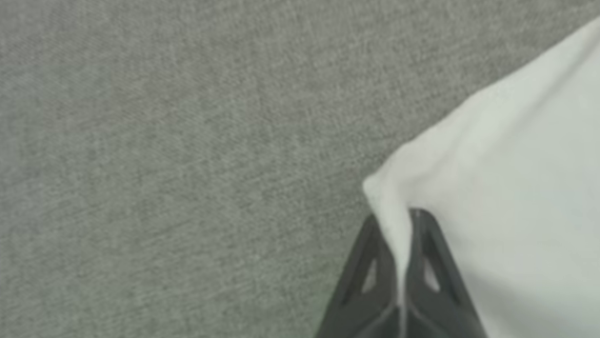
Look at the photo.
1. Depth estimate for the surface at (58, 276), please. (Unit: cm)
13.3 centimetres
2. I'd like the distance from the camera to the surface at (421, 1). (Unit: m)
0.115 metres
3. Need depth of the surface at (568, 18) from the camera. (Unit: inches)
4.1 inches
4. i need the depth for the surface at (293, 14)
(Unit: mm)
126 millimetres
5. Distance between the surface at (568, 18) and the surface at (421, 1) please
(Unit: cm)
3.2 centimetres
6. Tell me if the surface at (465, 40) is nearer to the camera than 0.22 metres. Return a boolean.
true
